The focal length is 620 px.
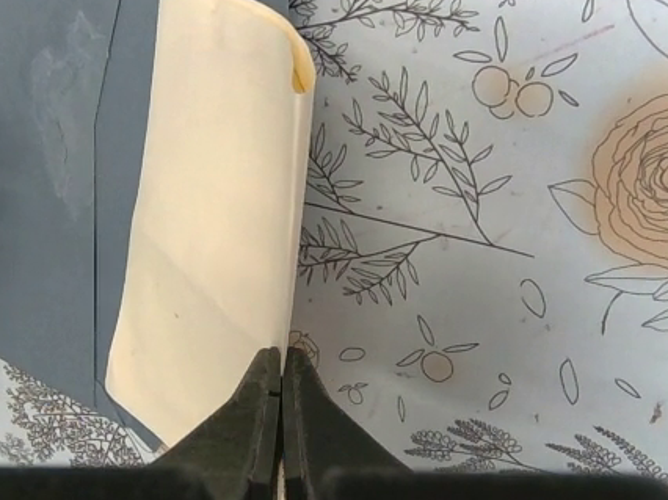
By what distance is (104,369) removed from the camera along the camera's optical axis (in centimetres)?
22.5

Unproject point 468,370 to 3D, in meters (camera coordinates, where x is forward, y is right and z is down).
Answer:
(0.174, 0.037, 0.034)

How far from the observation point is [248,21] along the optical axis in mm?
154

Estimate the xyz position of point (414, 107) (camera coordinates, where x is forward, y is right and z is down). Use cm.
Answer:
(16.2, 2.0, -3.6)

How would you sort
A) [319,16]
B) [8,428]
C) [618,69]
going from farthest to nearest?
[8,428]
[319,16]
[618,69]

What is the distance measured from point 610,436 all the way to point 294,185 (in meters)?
0.106

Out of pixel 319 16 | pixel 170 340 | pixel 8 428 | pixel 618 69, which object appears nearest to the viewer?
pixel 618 69

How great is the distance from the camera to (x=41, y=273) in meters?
0.224

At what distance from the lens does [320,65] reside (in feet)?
0.549

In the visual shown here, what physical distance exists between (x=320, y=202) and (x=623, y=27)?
0.275ft

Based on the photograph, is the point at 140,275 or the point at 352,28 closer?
the point at 352,28

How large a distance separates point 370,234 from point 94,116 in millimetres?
99

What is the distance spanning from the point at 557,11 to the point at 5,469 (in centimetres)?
14.8

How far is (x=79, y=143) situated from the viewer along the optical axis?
20.2 cm

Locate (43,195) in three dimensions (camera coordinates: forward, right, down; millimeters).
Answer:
(214, -104, -20)

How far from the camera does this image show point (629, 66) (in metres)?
0.143

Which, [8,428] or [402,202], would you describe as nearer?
[402,202]

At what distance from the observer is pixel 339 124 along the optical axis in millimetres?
170

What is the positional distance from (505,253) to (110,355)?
0.139 meters

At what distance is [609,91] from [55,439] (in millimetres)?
236

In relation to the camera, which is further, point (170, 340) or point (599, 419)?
point (170, 340)

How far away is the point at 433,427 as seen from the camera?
0.599 feet

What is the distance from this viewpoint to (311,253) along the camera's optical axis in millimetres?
182
